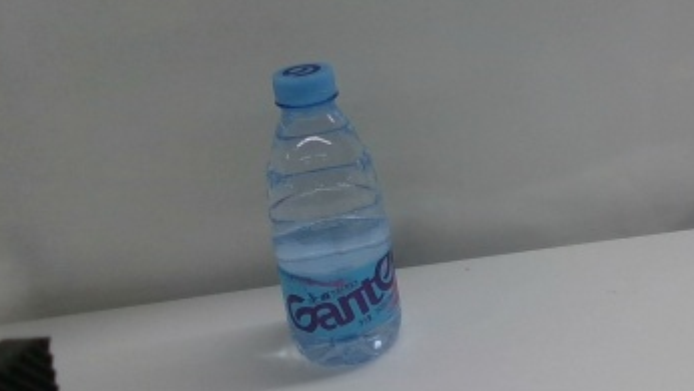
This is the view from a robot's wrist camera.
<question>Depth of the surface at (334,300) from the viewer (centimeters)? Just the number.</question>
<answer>49.4</answer>
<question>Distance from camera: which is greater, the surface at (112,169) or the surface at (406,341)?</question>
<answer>surface at (112,169)</answer>
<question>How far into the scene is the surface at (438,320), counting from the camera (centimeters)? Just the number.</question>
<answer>54.7</answer>
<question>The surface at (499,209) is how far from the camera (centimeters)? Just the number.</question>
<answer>62.8</answer>
